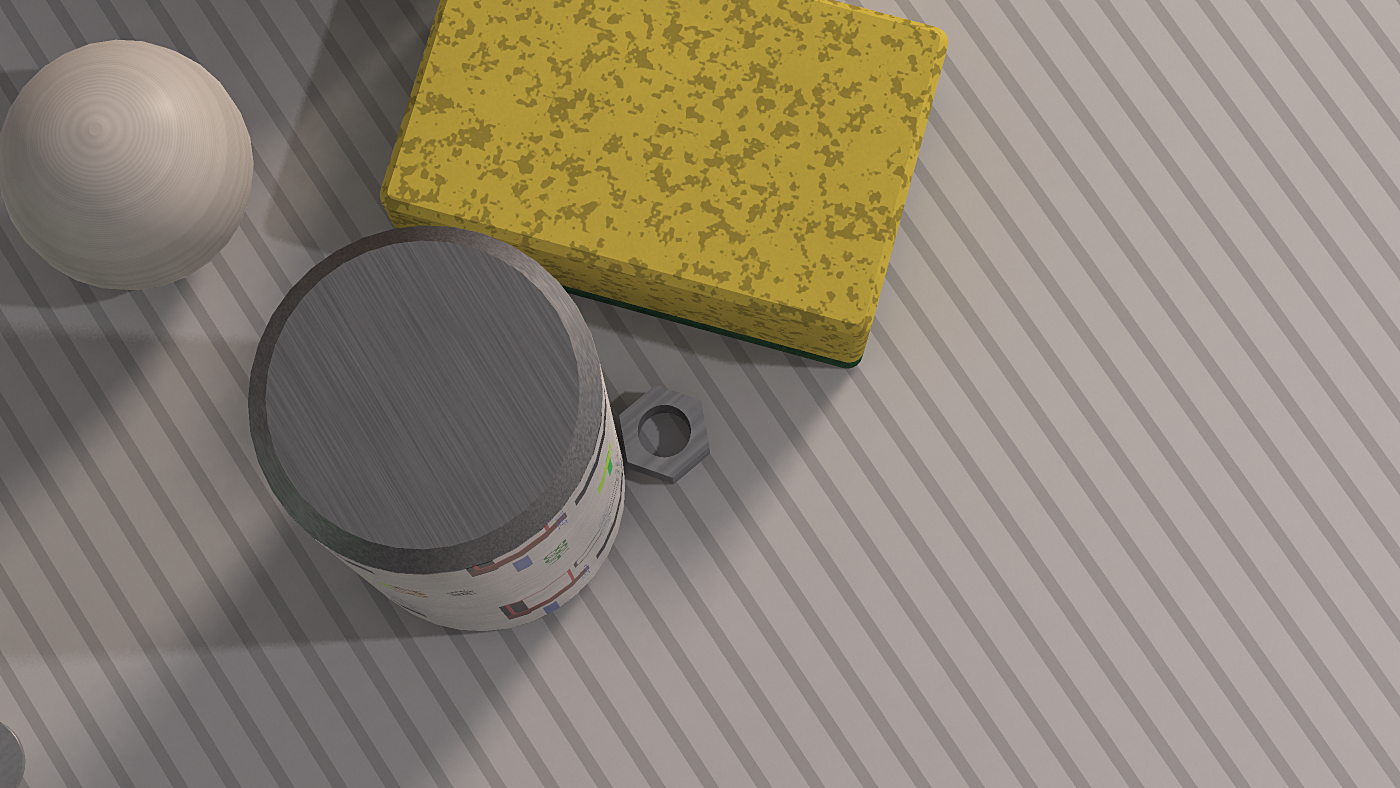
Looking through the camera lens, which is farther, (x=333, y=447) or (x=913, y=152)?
(x=913, y=152)

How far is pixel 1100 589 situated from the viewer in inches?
22.13

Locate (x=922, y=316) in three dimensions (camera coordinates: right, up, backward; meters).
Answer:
(0.053, 0.018, -0.575)

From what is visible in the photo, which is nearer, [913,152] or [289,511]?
[289,511]

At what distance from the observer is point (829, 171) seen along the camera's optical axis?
21.26 inches

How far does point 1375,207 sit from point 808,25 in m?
0.146

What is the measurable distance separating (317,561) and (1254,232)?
23.5cm

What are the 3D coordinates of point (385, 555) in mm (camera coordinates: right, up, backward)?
(-57, -30, -443)

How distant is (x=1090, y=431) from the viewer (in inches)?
22.40

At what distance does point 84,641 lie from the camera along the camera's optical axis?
1.842 ft

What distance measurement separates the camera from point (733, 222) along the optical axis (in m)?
0.538

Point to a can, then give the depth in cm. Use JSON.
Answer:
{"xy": [441, 425], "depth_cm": 44.6}

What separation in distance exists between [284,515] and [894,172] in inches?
6.40

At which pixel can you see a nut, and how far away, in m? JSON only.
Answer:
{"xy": [659, 405], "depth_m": 0.561}

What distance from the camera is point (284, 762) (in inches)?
21.88

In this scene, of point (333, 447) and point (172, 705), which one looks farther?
point (172, 705)

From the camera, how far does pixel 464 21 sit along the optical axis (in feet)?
1.795

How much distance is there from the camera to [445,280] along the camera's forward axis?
45.1 cm

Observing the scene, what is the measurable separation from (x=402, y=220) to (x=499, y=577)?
0.112 metres
